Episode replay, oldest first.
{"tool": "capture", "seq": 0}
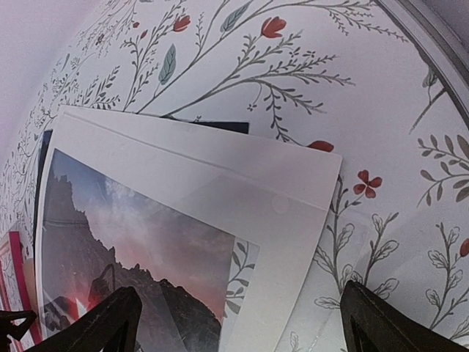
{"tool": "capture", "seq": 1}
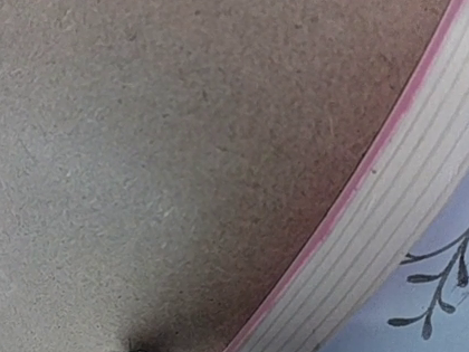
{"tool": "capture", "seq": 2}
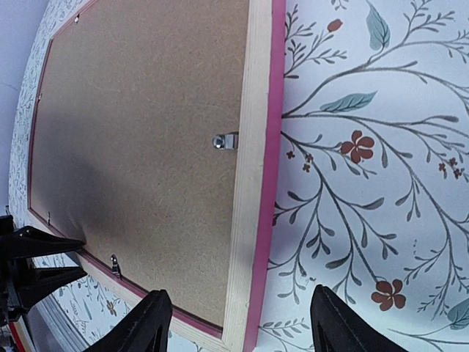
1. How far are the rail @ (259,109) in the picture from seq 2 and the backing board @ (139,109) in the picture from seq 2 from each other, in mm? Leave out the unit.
99
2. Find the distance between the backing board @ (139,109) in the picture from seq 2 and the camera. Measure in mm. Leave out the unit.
171
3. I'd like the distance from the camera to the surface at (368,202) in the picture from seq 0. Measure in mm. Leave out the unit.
95
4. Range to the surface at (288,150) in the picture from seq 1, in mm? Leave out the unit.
69
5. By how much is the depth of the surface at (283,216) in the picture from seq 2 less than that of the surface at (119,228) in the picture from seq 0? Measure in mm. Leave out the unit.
37
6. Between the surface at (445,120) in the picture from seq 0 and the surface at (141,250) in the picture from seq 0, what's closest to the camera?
surface at (445,120) in the picture from seq 0
